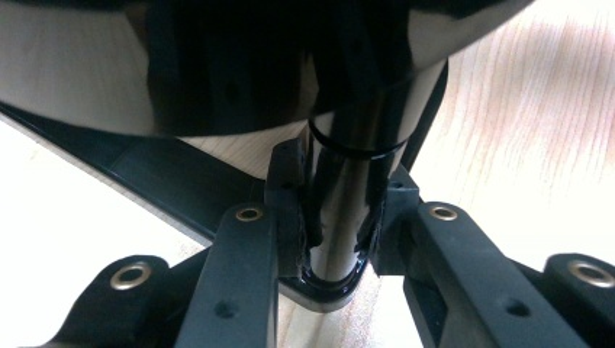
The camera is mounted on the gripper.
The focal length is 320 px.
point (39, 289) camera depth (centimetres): 10.5
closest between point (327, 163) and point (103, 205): point (327, 163)
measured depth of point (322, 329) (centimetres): 10.1
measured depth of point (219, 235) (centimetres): 7.0
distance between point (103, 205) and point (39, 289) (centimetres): 3.4
